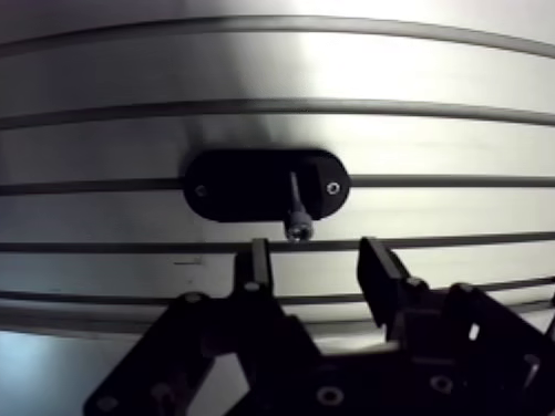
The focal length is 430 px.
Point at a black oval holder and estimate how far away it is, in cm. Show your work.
Pixel: (266, 185)
Edge pixels: (182, 185), (351, 185)
Span in pixels = 351 − 182 = 169 px
True span ≈ 10.5 cm
Distance from the camera = focal length × true span ÷ span in pixels = 430 × 10.5 ÷ 169 = 26.7 cm
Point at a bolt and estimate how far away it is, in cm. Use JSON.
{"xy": [296, 210], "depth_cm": 23.2}
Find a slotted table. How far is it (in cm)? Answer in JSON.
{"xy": [437, 133], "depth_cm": 25.1}
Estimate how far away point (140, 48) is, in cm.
23.0
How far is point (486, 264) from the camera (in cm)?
30.3
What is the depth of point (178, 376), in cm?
10.7
